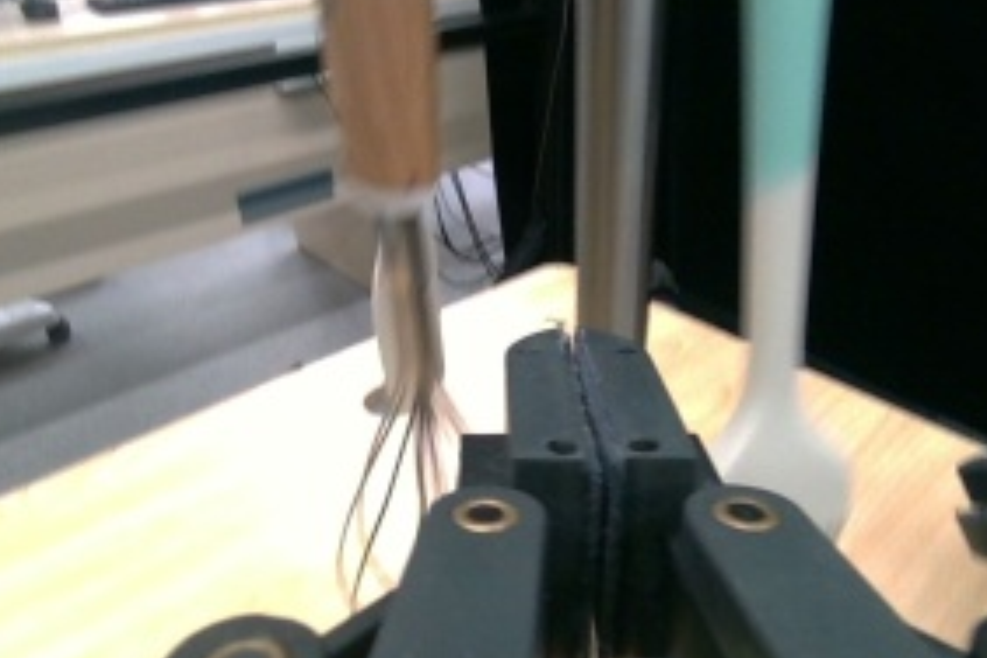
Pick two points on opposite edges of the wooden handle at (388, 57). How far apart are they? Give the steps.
True size ≈ 1.7 cm
Edge pixels: (328, 63), (436, 54)
Apparent size = √((436 − 328)² + (63 − 54)²) = 108 px
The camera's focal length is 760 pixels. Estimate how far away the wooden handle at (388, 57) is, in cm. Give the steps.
Depth = focal length × true size ÷ apparent size = 760 × 1.7 ÷ 108 = 12.0 cm
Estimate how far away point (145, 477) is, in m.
0.498
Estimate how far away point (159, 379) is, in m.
1.670
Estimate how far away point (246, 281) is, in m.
2.043
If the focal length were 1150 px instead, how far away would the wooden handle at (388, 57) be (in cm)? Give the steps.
Depth = focal length × true size ÷ apparent size = 1150 × 1.7 ÷ 108 = 18.1 cm
